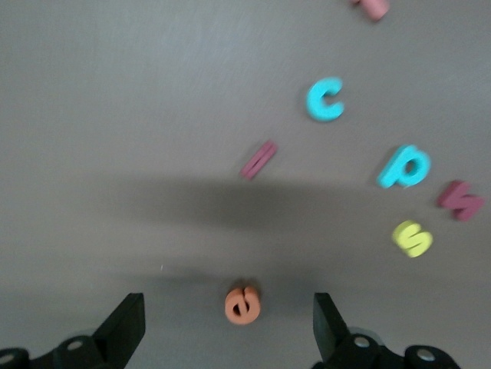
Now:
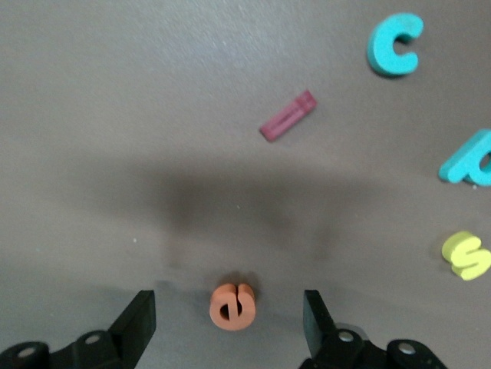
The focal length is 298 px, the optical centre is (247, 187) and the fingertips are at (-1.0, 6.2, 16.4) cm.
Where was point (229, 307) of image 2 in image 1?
[240, 306]
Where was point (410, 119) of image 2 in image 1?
[347, 147]
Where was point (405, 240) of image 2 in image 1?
[362, 234]
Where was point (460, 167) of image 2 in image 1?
[391, 175]
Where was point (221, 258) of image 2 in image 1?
[228, 266]
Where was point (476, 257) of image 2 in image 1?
[419, 238]
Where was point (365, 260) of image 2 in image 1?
[336, 254]
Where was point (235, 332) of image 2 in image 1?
[246, 325]
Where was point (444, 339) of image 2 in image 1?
[408, 308]
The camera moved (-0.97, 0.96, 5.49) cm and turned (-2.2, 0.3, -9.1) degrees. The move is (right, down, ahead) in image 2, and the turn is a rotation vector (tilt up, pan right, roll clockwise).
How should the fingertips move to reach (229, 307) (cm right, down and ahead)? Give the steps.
Same point in image 1: (240, 306)
Lens distortion: small
Without the rotation = (240, 306) rotated by (2.2, -0.3, 9.1) degrees = (221, 290)
Shift in y = 290 - 307 = -17 px
Pixels from centre = 290 - 187 = 103 px
Depth = (focal length × move down - pixels from centre × move ahead) / shift = (298 × 0.96 - 103 × 5.49) / (-17) = (286.08 - 565.47) / (-17) = -279.39 / (-17) = 16.4 cm
Right of the camera = (x - centre x) × depth / focal length = (229 - 247) × 16.4 / 298 = -1.0 cm
Down from the camera = (y - centre y) × depth / focal length = (307 - 187) × 16.4 / 298 = 6.6 cm
From the fingertips = (right, down, depth) - fingertips = (-1.0, 6.6, 16.4) - (-1.0, 6.2, 16.4) = (0.0, 0.4, 0.0) cm
Between the fingers? yes
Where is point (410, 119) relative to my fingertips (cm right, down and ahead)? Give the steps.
Same point in image 1: (347, 147)
Lens distortion: small
Without the rotation = (347, 147) rotated by (2.2, -0.3, 9.1) degrees = (352, 152)
Shift in x = 352 - 410 = -58 px
Pixels from centre = 352 - 247 = 105 px
Depth = (focal length × move right - pixels from centre × move ahead) / shift = (298 × (-0.97) - 105 × 5.49) / (-58) = (-289.06 - 576.45) / (-58) = -865.51 / (-58) = 14.9 cm
Right of the camera = (x - centre x) × depth / focal length = (410 - 247) × 14.9 / 298 = 8.2 cm
Down from the camera = (y - centre y) × depth / focal length = (119 - 187) × 14.9 / 298 = -3.4 cm
From the fingertips = (right, down, depth) - fingertips = (8.2, -3.4, 14.9) - (-1.0, 6.2, 16.4) = (9.2, -9.6, -1.5) cm
Between the fingers? no
